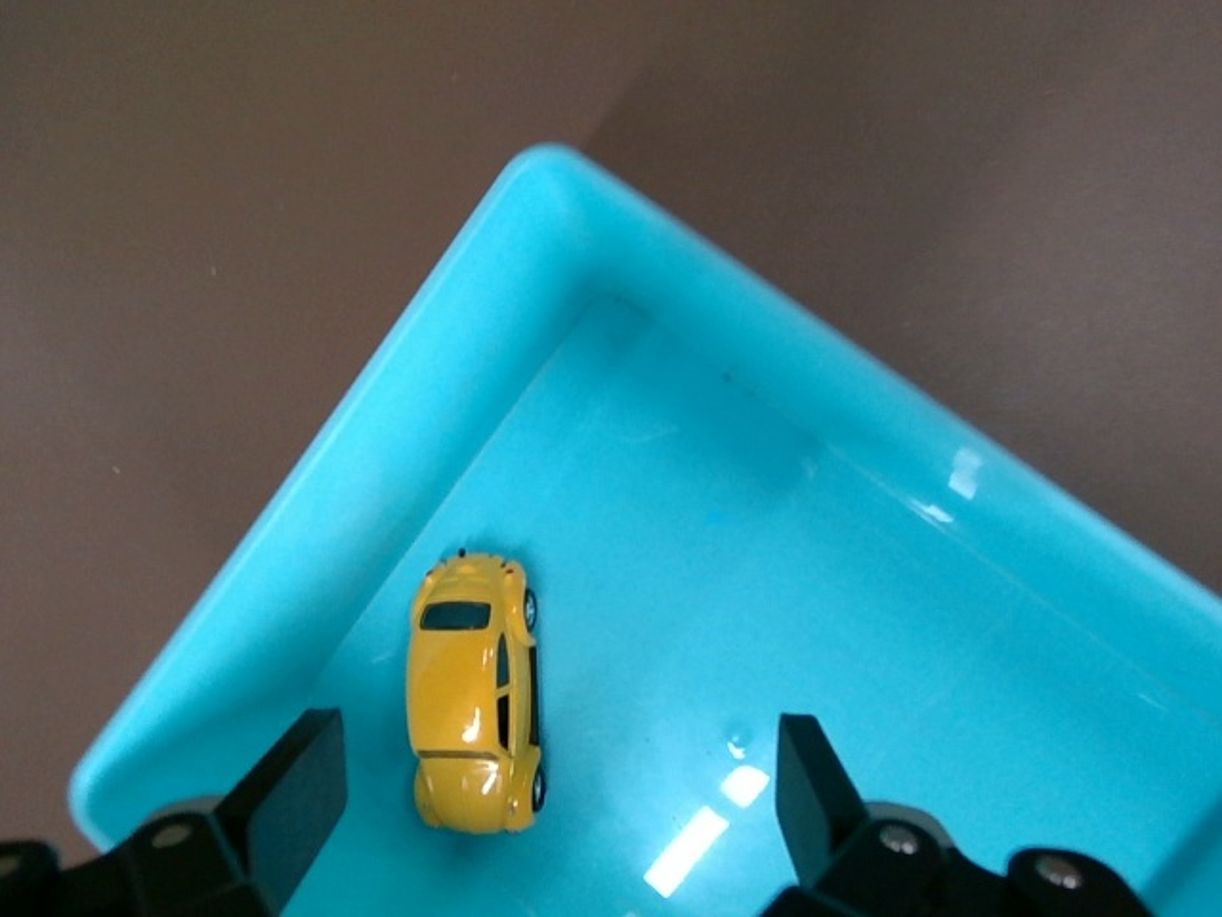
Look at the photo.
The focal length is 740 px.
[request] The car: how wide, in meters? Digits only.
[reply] 0.05
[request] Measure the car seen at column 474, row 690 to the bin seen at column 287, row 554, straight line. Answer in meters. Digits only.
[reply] 0.08
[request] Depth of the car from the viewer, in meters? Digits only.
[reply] 0.27
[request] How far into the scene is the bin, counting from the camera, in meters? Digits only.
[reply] 0.23
